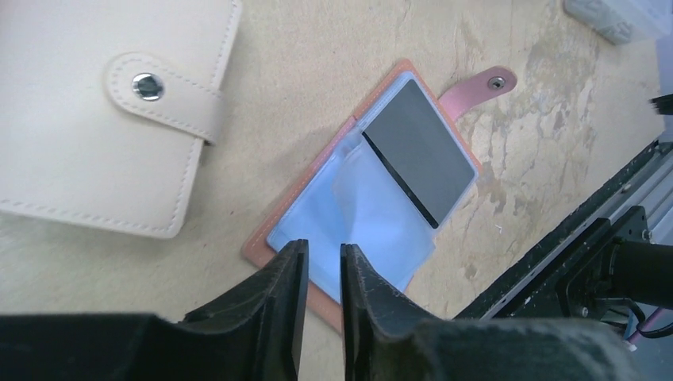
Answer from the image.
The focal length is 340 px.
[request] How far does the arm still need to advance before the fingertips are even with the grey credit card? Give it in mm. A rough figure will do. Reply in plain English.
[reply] The forward offset of the grey credit card from the gripper's fingertips along the gripper's pointing direction is 86 mm.
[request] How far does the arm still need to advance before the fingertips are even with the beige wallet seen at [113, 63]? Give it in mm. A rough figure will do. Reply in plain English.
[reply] The forward offset of the beige wallet seen at [113, 63] from the gripper's fingertips along the gripper's pointing direction is 31 mm.
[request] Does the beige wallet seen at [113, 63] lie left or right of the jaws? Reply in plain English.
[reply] From the hand's current position, the beige wallet seen at [113, 63] is to the left.
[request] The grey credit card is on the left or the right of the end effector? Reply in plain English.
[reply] To bring the tool in line with the grey credit card, nudge it right.
